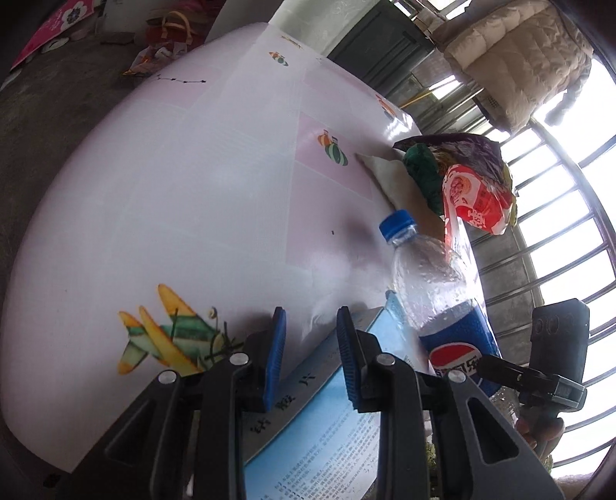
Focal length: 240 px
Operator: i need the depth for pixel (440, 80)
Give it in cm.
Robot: It's roughly 93.7 centimeters from the lens.
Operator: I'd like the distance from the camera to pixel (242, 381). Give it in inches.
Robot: Roughly 2.8 inches.
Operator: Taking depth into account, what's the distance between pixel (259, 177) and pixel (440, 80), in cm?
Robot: About 150.9 centimeters, straight-line.
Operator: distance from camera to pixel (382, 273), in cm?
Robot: 19.8 centimeters from the camera.
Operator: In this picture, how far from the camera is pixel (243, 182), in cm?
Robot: Depth: 14.9 centimeters.
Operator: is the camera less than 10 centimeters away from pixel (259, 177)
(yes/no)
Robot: no
